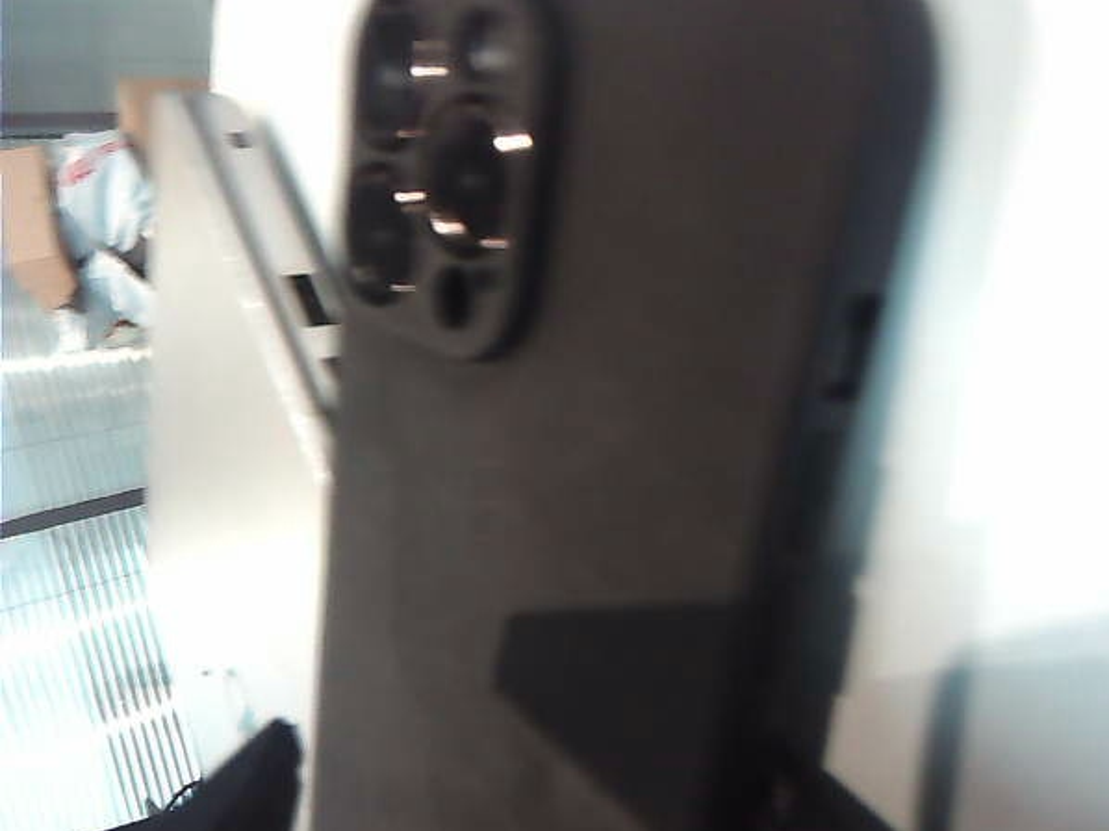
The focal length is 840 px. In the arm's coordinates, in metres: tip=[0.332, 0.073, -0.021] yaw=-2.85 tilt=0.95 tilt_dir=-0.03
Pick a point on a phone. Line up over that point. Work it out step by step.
Phone: pixel (627, 193)
Where the gripper would land: (561, 736)
Offset right in the image ≈ 0.005 m
Offset up in the image ≈ 0.061 m
Image right, in the arm's axes = (cos(yaw), sin(yaw)) = (cos(-2.85), sin(-2.85)) = (-0.958, -0.287)
Image up, in the arm's axes = (-sin(yaw), cos(yaw)) = (0.287, -0.958)
Move = offset right × image right + offset up × image up = 0.005 × (-0.958, -0.287) + 0.061 × (0.287, -0.958) = (0.013, -0.060) m
Target = tip + move = (0.332, 0.073) + (0.013, -0.060) = (0.345, 0.013) m
Distance to move = √(0.013² + (-0.060)²) = 0.061 m
Lined up to begin with (within 0.02 m)? 0.061 ≥ 0.02, so no
